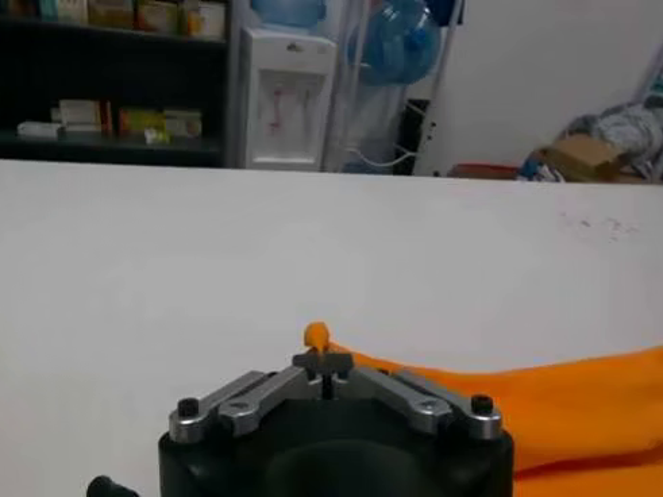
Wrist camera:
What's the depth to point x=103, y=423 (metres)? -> 0.256 m
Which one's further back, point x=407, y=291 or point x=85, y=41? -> point x=85, y=41
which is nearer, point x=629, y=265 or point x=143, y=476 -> point x=143, y=476
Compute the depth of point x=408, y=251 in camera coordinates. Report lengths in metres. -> 0.499 m
